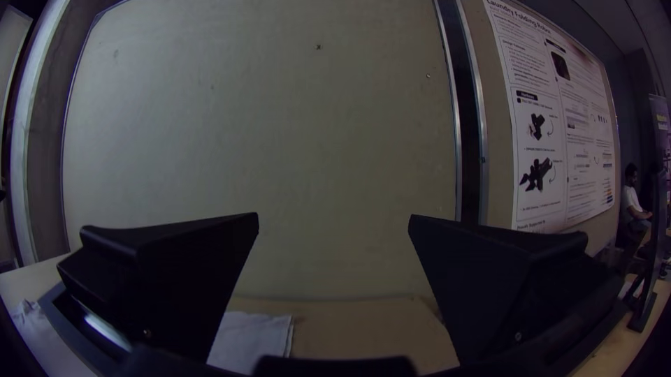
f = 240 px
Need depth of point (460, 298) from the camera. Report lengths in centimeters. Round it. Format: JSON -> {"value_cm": 6}
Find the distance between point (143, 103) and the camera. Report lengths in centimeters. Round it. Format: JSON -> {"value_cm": 56}
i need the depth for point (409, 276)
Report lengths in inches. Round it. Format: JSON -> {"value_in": 22}
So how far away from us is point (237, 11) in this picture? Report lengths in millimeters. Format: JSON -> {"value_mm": 595}
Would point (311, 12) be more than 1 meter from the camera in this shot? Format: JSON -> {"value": false}
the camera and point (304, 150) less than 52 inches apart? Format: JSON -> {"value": true}
